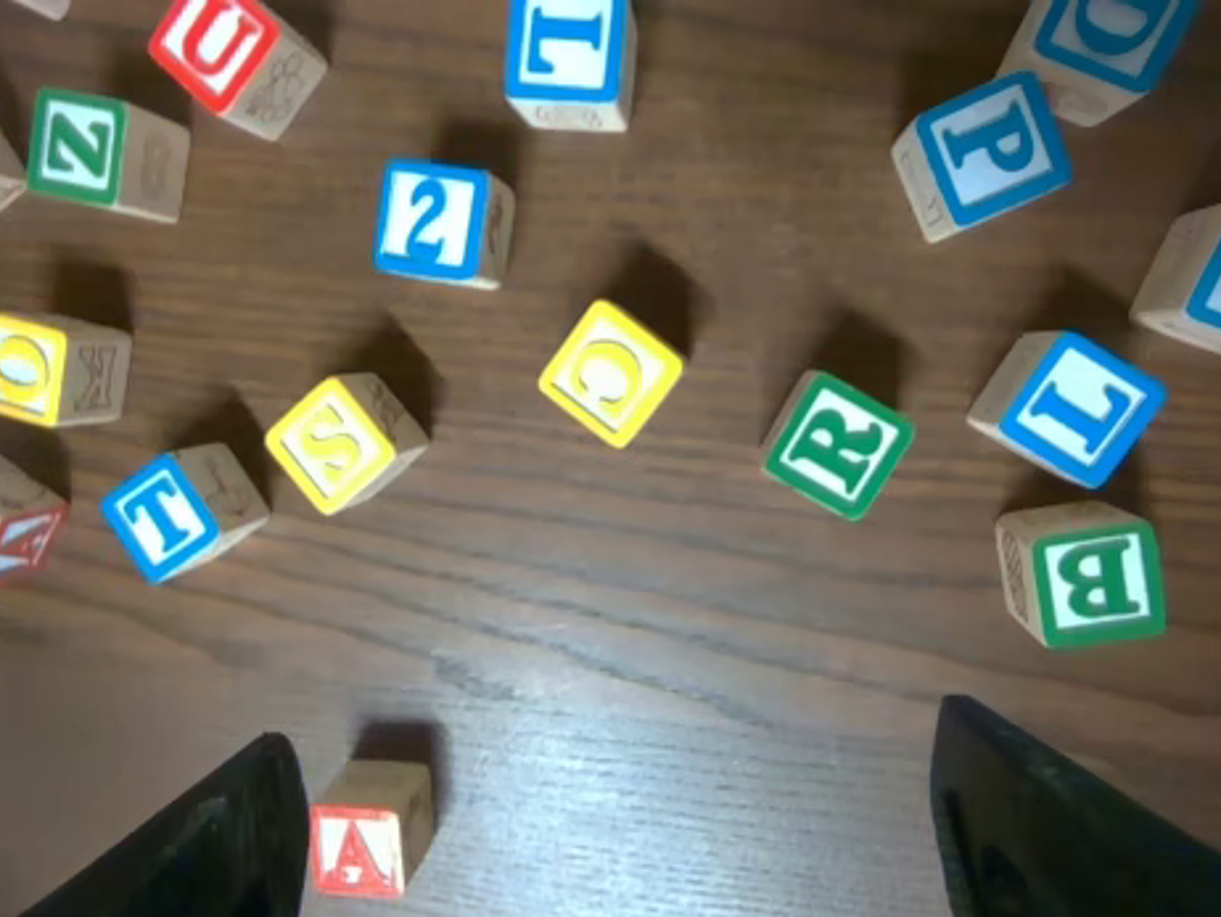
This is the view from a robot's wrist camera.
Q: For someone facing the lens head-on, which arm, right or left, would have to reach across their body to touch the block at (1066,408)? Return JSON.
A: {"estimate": "right"}
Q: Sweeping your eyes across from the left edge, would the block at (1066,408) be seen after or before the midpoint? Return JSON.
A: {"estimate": "after"}
